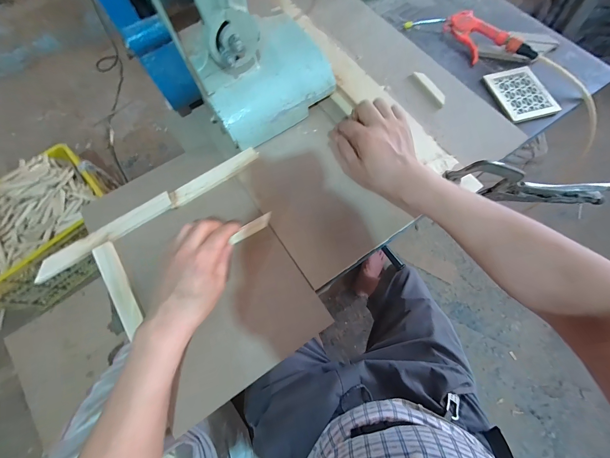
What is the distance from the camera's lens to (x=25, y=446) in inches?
45.49

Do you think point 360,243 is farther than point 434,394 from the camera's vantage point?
No

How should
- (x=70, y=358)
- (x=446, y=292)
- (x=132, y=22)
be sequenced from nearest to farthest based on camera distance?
(x=132, y=22)
(x=70, y=358)
(x=446, y=292)

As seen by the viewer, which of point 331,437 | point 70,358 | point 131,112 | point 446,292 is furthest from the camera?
point 131,112

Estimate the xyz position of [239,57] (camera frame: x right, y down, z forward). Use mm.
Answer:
(-95, -249, 386)

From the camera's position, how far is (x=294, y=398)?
45.6 cm

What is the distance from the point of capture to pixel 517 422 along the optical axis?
39.69 inches

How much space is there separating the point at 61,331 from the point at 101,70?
1.646 metres

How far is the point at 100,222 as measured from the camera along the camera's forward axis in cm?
44.4

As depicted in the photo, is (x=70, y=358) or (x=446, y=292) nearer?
(x=70, y=358)

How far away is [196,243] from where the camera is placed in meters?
0.338

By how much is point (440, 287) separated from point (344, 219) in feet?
3.196

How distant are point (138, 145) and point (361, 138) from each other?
1.577m

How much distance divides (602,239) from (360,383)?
1.503m

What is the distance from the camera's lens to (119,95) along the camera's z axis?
172.2 centimetres

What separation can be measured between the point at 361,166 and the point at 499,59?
0.468 metres

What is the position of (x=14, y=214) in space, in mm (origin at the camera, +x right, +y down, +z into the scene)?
(-1131, -58, 1033)

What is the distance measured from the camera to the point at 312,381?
18.91 inches

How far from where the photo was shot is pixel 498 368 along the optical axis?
1079mm

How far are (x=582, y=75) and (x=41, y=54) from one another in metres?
2.644

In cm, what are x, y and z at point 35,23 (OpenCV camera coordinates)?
(-161.9, -123.5, 159.3)

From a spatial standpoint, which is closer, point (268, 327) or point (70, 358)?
point (268, 327)

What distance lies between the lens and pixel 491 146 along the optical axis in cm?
48.1
